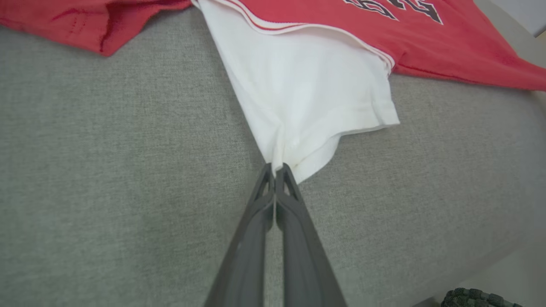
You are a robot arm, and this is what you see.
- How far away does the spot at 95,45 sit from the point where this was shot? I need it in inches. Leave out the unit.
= 4.6
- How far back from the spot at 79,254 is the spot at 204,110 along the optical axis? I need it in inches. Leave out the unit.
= 1.4
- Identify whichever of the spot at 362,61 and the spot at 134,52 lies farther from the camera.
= spot at 362,61
